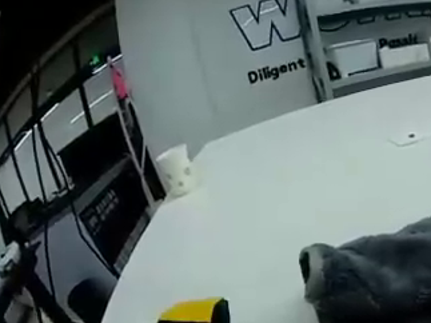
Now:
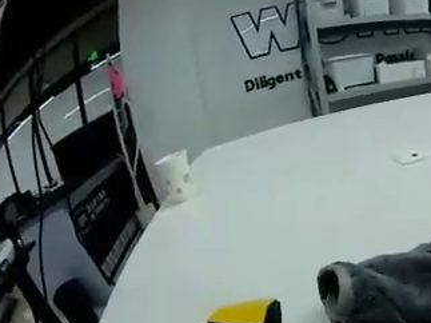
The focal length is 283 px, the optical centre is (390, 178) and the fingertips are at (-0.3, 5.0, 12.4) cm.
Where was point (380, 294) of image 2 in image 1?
[353, 276]
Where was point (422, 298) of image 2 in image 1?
[399, 281]
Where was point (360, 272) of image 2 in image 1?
[334, 253]
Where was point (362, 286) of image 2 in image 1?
[333, 268]
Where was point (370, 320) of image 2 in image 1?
[341, 304]
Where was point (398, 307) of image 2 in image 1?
[370, 290]
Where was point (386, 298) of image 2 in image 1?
[359, 280]
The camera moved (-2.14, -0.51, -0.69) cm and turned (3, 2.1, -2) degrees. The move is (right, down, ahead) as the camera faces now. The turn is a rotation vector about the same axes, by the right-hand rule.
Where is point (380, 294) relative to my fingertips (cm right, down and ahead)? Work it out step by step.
Same point in image 1: (353, 276)
Lens distortion: small
With the camera's turn undone = (353, 276) rotated by (-3, -2.1, 2) degrees = (338, 292)
Parallax in x = 338 - 380 = -42 px
Pixels from centre = 338 - 390 = -52 px
Depth = (focal length · move right - pixels from centre · move ahead) / parallax = (283 · (-2.14) - (-52) · (-0.69)) / (-42) = (-605.62 - 35.88) / (-42) = -641.5 / (-42) = 15.3 cm
Right of the camera ≈ -0.5 cm
Down from the camera ≈ 6.7 cm
Offset = (right, down, depth) - fingertips = (-0.5, 6.7, 15.3) - (-0.3, 5.0, 12.4) = (-0.2, 1.7, 2.9) cm
Between the fingers? no
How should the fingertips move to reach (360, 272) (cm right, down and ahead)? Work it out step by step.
Same point in image 1: (334, 253)
Lens distortion: small
With the camera's turn undone = (334, 253) rotated by (-3, -2.1, 2) degrees = (319, 268)
Parallax in x = 319 - 360 = -41 px
Pixels from centre = 319 - 390 = -71 px
Depth = (focal length · move right - pixels from centre · move ahead) / parallax = (283 · (-2.14) - (-71) · (-0.69)) / (-41) = (-605.62 - 48.99) / (-41) = -654.61 / (-41) = 16.0 cm
Right of the camera ≈ -1.7 cm
Down from the camera ≈ 5.6 cm
Offset = (right, down, depth) - fingertips = (-1.7, 5.6, 16.0) - (-0.3, 5.0, 12.4) = (-1.4, 0.6, 3.6) cm
Between the fingers? no
